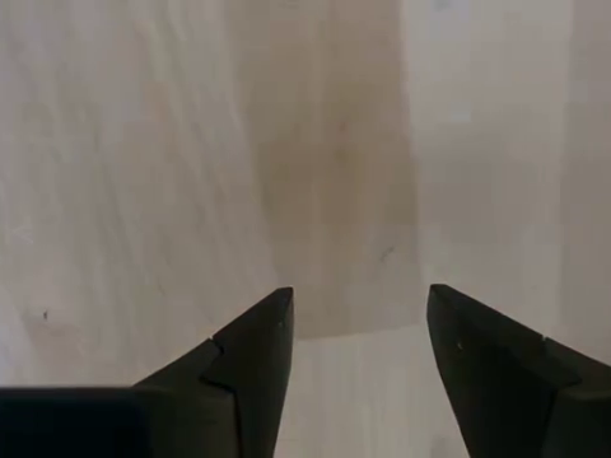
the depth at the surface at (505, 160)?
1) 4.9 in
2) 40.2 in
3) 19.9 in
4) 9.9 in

1)

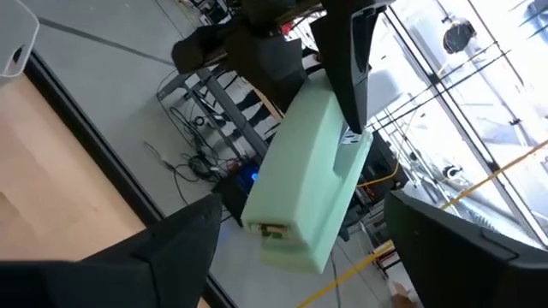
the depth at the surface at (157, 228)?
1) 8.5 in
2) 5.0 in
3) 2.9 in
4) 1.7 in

3)

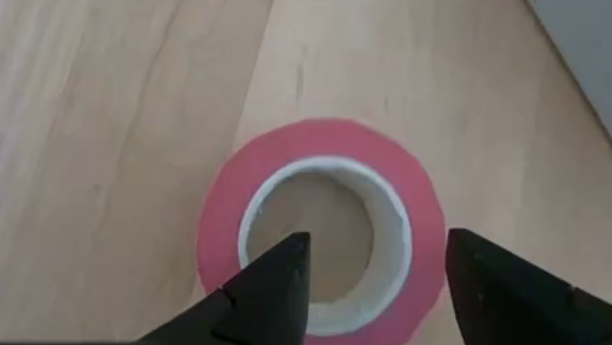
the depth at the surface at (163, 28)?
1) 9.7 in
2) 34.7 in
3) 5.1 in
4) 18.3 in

3)

